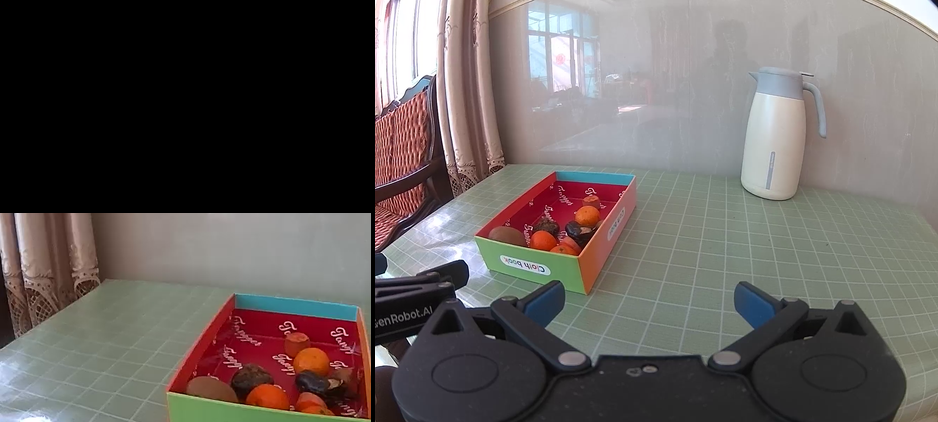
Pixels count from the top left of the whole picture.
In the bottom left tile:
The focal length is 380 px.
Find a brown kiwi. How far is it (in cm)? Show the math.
Pixel: (211, 390)
Edge pixels: (187, 383), (235, 392)
Apparent size = sqrt((235 - 187)^2 + (392 - 383)^2) = 49 px
Actual size: about 4.1 cm
Depth = focal length * actual size / apparent size = 380 * 4.1 / 49 = 31.8 cm
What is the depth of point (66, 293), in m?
0.75
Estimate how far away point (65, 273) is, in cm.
73.0
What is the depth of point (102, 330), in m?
0.52
